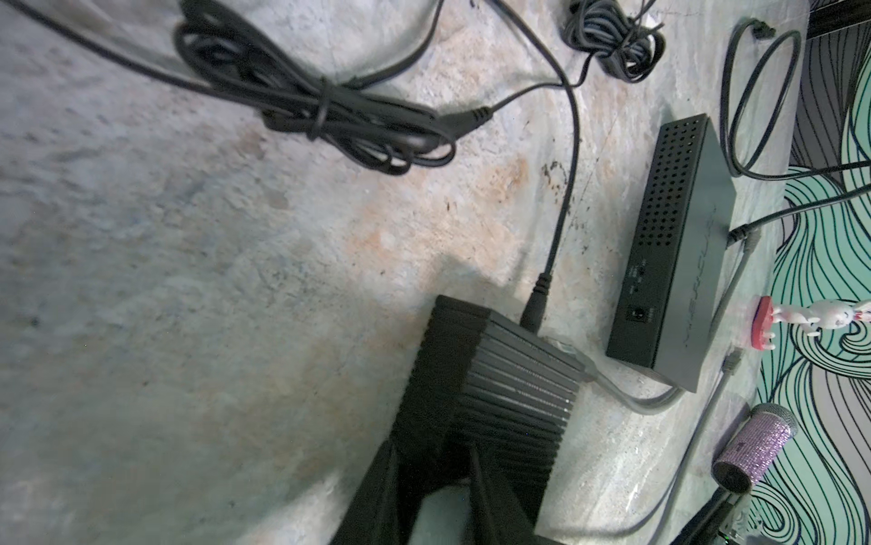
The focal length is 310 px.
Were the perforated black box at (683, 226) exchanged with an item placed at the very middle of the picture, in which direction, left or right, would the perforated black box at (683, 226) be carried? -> left
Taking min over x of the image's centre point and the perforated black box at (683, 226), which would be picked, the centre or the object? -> the centre
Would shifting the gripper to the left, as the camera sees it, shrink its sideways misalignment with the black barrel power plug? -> no
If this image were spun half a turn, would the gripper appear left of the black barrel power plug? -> no
